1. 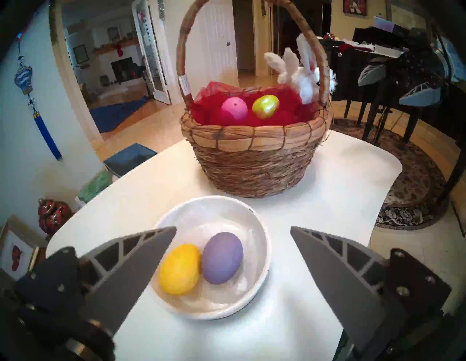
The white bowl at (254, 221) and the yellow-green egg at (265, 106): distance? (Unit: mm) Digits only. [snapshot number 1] 169
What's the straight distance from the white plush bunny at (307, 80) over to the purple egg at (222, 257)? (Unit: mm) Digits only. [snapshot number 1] 274
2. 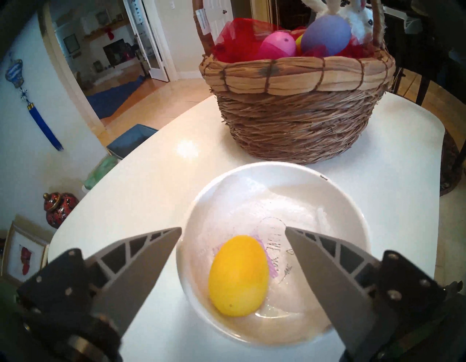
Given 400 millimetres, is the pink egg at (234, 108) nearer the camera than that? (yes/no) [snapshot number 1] yes
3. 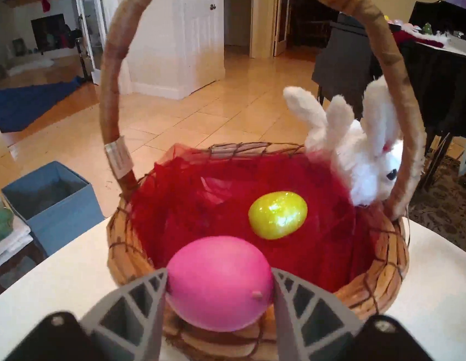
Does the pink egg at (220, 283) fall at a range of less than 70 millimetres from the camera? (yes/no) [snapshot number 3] no
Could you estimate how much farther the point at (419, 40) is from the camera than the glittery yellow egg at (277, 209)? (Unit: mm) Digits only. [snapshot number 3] 593
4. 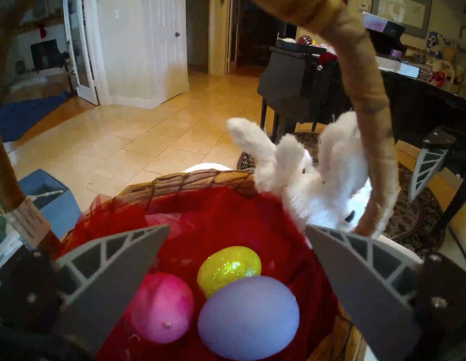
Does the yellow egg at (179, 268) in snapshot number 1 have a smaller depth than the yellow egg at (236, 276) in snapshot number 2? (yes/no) no
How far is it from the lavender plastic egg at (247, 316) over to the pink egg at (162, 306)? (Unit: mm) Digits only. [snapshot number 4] 46
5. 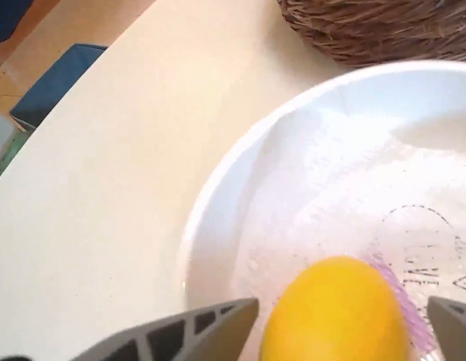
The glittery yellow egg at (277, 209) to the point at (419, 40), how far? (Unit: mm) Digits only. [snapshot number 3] 947
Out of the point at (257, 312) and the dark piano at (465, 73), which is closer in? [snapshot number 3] point at (257, 312)
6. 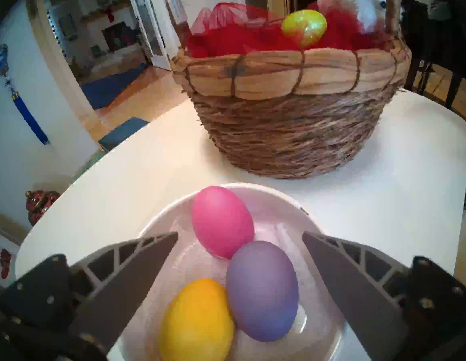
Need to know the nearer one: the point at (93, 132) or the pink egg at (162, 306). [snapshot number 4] pink egg at (162, 306)
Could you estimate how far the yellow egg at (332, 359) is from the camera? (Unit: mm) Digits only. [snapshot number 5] 101
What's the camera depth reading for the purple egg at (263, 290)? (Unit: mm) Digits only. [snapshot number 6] 95
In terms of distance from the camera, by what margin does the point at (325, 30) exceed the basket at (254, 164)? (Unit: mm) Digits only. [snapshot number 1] 2975
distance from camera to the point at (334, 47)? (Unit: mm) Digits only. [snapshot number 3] 1229
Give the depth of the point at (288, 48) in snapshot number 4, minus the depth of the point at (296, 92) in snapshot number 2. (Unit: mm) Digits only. 879
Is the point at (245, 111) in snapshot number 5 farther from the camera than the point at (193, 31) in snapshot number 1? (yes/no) no
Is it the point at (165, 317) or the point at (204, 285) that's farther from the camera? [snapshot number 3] point at (165, 317)
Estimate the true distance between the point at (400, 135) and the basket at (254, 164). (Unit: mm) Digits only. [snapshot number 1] 2598
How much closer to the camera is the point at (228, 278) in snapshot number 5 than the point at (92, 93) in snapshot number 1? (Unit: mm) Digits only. 3927
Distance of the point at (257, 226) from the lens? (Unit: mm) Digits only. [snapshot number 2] 170
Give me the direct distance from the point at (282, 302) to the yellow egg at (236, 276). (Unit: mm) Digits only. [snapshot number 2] 53
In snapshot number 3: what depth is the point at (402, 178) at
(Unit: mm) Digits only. 182
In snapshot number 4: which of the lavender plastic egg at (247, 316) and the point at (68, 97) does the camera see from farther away point at (68, 97)
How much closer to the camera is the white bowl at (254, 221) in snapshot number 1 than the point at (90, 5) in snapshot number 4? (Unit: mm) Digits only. 1843
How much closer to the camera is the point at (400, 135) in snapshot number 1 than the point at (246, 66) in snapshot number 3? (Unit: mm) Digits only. 2381
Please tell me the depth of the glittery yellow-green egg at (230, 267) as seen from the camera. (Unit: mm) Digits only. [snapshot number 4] 126
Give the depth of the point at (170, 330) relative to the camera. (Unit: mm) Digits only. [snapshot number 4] 104
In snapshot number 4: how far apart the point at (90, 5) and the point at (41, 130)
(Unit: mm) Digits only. 1651
